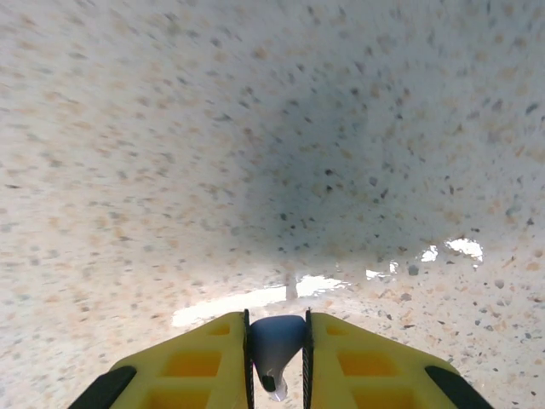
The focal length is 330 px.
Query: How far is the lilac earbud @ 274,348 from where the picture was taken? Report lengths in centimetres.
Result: Maybe 8.5 cm.
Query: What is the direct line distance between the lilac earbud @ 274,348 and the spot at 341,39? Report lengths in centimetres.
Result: About 8.8 cm.
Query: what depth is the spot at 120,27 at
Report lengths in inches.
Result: I'd estimate 4.1 in.
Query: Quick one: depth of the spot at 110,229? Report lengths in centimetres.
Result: Looks like 12.3 cm.
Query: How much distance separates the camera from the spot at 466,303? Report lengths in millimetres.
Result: That's 112 mm.
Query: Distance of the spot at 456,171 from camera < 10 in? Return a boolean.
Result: True
